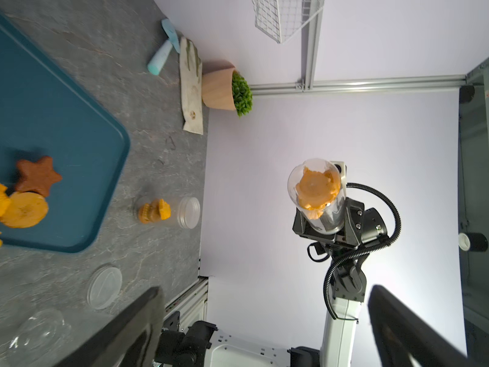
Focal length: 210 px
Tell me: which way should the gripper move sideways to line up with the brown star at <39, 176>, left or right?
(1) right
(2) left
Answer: 2
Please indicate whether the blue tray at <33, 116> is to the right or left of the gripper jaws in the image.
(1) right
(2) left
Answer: 2
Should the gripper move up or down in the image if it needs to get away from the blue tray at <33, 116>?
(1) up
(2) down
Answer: 2
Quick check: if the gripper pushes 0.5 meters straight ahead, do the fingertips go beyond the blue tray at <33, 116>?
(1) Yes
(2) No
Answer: 1
